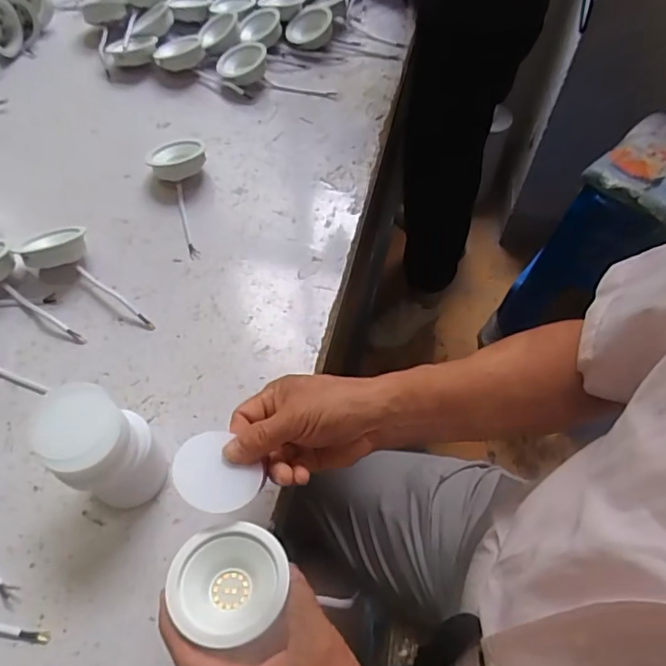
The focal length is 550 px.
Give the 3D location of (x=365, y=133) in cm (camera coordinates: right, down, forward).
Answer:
(4.2, -25.9, 71.5)

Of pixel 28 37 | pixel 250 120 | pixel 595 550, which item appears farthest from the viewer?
pixel 28 37

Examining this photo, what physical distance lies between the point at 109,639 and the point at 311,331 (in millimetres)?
297

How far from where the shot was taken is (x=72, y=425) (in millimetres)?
385

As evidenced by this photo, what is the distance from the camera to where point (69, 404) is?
0.39 meters

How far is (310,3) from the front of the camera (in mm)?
834

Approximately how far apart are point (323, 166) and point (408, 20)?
1.204 feet

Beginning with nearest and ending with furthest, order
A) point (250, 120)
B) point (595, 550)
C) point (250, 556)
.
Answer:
1. point (595, 550)
2. point (250, 556)
3. point (250, 120)

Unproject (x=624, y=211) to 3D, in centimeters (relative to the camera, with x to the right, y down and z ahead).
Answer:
(48.5, -20.3, 91.6)

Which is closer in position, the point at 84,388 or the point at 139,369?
the point at 84,388

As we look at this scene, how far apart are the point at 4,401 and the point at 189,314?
0.587ft

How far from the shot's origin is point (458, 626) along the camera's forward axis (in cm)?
40.2

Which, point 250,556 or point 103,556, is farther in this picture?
point 103,556

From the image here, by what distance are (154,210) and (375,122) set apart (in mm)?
309

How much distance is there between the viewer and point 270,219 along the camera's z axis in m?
0.62

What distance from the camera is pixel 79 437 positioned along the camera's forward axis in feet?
1.25

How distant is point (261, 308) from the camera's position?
55.0 cm

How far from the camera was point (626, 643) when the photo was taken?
25.2 centimetres

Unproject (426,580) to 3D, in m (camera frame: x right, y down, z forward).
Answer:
(0.096, 0.255, 0.568)

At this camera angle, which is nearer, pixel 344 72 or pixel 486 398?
pixel 486 398

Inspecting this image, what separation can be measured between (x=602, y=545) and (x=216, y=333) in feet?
1.24

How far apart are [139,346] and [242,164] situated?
27.3 cm

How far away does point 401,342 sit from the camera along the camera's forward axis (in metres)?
1.39
